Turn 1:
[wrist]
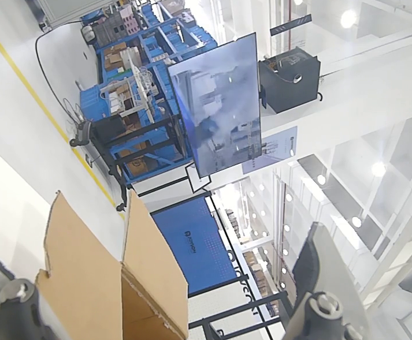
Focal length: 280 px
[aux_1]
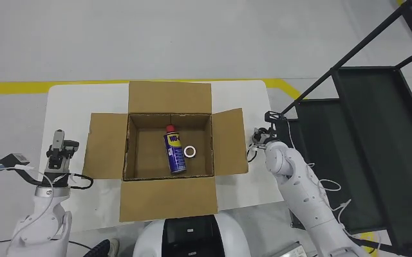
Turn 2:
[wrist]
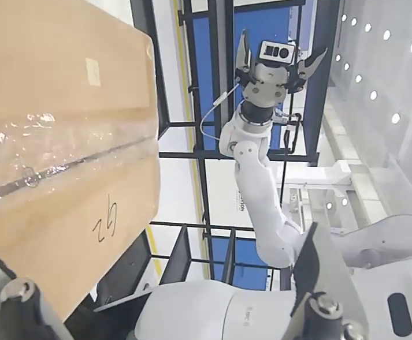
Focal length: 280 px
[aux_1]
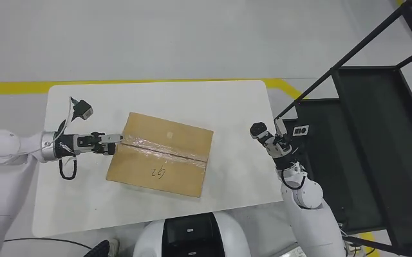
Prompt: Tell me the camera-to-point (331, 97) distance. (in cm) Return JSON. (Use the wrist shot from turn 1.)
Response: {"result_cm": 395}

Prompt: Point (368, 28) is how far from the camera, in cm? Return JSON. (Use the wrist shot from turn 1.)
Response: {"result_cm": 463}

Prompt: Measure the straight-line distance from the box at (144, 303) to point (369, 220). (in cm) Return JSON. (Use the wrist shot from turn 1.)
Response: {"result_cm": 596}

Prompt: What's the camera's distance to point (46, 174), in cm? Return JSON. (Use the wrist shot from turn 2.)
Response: {"result_cm": 17}

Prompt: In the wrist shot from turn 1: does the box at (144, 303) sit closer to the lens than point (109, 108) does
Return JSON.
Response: {"result": true}

